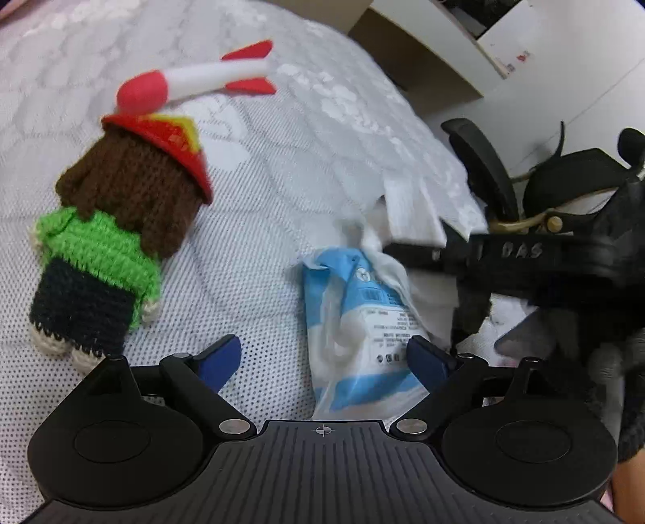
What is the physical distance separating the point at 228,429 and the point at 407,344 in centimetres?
9.7

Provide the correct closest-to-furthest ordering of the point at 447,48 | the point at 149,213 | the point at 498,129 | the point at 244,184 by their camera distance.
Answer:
the point at 149,213 → the point at 244,184 → the point at 447,48 → the point at 498,129

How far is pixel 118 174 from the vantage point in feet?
0.320

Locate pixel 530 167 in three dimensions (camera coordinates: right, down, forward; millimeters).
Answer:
(890, -428, 1020)

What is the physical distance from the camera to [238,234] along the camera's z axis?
0.180 m

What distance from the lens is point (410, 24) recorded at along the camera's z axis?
0.714 meters

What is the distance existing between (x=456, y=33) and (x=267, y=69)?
1.000 m

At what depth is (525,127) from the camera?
1.006m

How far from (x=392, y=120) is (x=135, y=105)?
371 millimetres

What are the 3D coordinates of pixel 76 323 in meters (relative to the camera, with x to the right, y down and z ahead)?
(-0.096, 0.022, 0.087)

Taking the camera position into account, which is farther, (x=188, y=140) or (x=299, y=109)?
(x=299, y=109)

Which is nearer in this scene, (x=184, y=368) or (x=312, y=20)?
(x=184, y=368)

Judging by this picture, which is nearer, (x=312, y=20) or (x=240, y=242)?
(x=240, y=242)

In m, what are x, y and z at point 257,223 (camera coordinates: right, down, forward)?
(-0.042, -0.028, 0.192)

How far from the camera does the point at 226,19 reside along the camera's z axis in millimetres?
326

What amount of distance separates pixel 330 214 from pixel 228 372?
0.152 metres

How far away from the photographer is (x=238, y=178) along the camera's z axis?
0.199m

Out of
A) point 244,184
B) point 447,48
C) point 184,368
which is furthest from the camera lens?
point 447,48

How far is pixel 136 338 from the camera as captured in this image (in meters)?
0.119

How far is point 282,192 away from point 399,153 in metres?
0.215

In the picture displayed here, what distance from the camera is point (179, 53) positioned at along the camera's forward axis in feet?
0.766

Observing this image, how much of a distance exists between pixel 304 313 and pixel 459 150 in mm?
855

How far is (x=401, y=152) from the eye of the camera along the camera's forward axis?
0.370m
